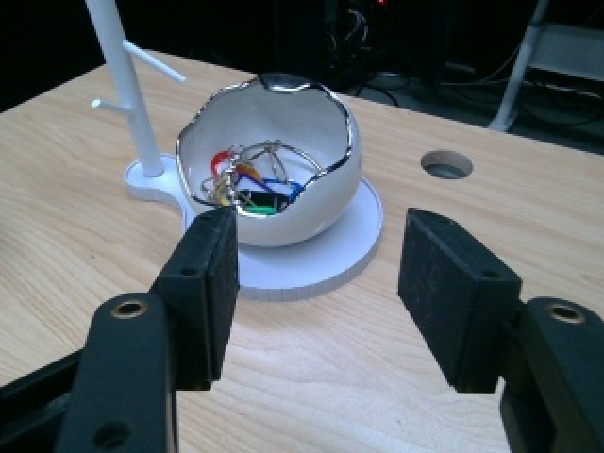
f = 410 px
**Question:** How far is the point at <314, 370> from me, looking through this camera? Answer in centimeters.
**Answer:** Depth: 26.2 centimeters.

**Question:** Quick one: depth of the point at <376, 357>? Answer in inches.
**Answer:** Close to 10.5 inches.

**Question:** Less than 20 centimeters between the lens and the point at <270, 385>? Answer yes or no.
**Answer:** no

